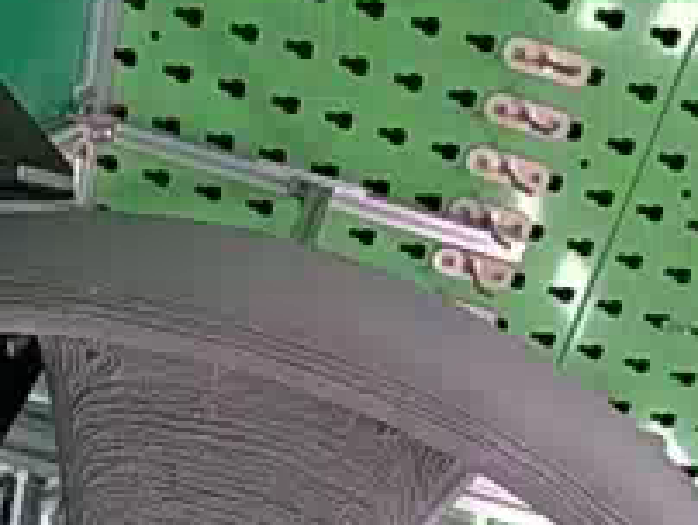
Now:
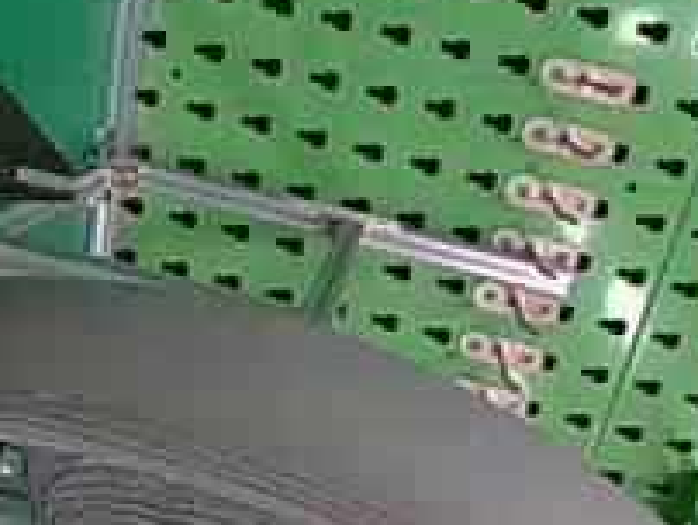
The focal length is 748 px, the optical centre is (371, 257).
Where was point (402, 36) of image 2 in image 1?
[375, 10]
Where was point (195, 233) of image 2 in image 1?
[168, 191]
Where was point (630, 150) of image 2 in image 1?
[584, 128]
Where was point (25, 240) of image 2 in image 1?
hidden
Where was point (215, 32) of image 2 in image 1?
out of view
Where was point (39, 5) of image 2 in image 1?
out of view
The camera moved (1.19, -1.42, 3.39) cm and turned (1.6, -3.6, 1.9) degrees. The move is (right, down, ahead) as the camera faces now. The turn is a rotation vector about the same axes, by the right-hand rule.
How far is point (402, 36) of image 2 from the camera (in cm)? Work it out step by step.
Same point in image 1: (375, 10)
Lens distortion: small
Corrected for the turn = (375, 10) rotated by (-1.6, 3.6, -1.9) degrees = (414, 32)
Shift in x = 414 − 402 = 12 px
Pixels from centre = 414 − 371 = 43 px
Depth = (focal length × move right − pixels from centre × move ahead) ÷ shift = (748 × 1.19 − 43 × 3.39) ÷ 12 = (890.12 − 145.77) ÷ 12 = 744.35 ÷ 12 = 62.0 cm
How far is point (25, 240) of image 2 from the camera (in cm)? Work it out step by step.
Same point in image 1: hidden, so can't triangulate
Depth ≈ 54.9 cm
